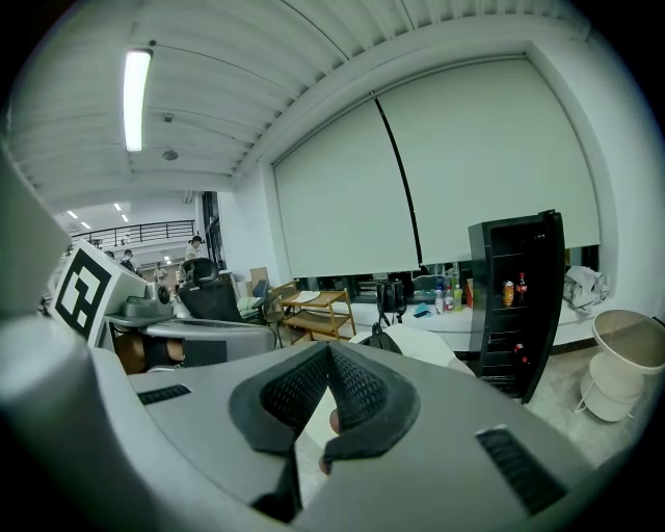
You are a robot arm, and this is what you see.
the seat at <435, 345> distance from viewpoint	0.67 m
the backpack at <380, 340>-the point at <209, 167> closer to camera	The backpack at <380, 340>
range to the point at <293, 285>	1.74 m
the point at <294, 242> camera range	2.02 m
distance camera to the point at <356, 307>	1.60 m
range to the point at <304, 123>	1.41 m
